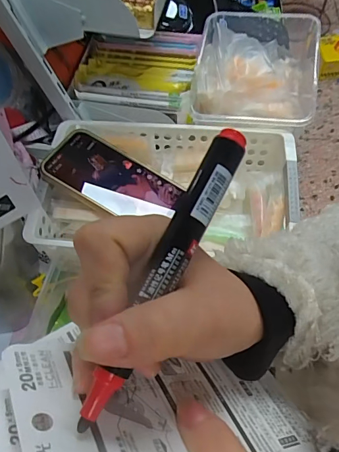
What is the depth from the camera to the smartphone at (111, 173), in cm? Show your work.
Edges: (56, 148), (171, 217)
Real size parallel to the image plane ≈ 14.3 cm
Size in the image = √((171 - 56)² + (217 - 148)²) = 134 px
Focal length ≈ 380 px
Distance = focal length × real size / size in the image = 380 × 14.3 / 134 = 40.6 cm
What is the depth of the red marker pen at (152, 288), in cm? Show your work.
Edges: (236, 131), (79, 433)
Real size parallel to the image plane ≈ 14.2 cm
Size in the image = √((236 - 79)² + (433 - 131)²) = 340 px
Distance = focal length × real size / size in the image = 380 × 14.2 / 340 = 15.9 cm
